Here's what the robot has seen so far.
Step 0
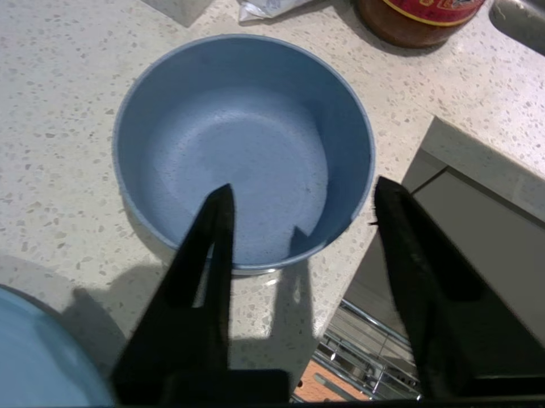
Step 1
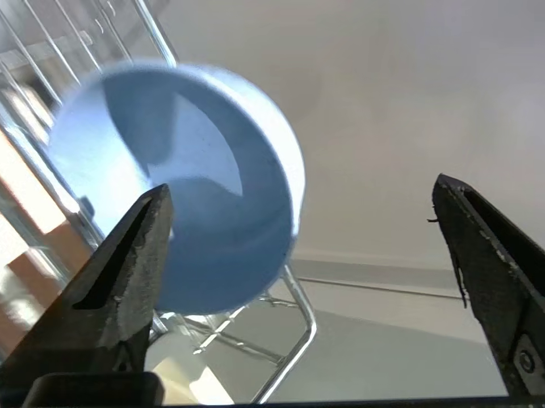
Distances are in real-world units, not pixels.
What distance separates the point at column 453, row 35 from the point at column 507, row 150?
Around 0.073 meters, point to point.
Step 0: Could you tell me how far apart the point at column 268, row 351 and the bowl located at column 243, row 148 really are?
Close to 0.116 meters.
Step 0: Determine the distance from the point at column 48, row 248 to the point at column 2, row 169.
Estimated: 0.056 meters.
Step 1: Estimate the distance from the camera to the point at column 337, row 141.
Roughly 0.270 meters from the viewpoint.
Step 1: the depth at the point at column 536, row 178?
0.205 meters or so.
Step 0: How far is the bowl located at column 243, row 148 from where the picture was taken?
Around 0.219 meters.
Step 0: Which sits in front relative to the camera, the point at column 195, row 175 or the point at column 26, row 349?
The point at column 26, row 349 is the nearer one.
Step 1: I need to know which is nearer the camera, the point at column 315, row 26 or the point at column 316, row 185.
The point at column 315, row 26, it seems.
